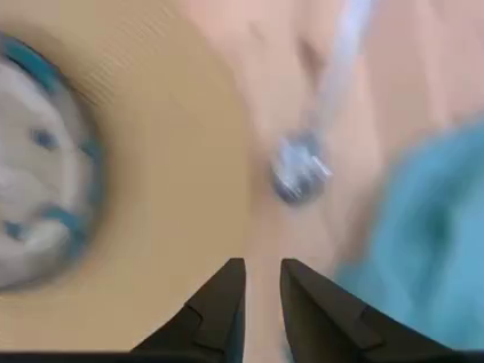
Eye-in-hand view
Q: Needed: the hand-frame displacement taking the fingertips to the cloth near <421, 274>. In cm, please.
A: 13.4 cm to the right; 8.5 cm down; 14.1 cm forward
